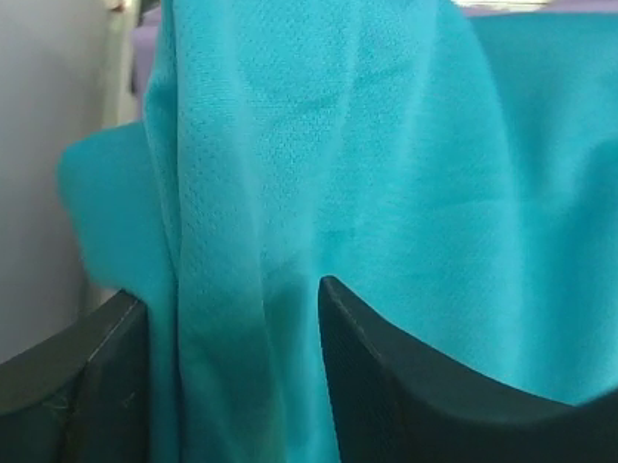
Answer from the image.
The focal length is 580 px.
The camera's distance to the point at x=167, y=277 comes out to 12 cm.
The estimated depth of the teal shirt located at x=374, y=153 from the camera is 17 cm.
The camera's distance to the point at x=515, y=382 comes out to 18 cm.
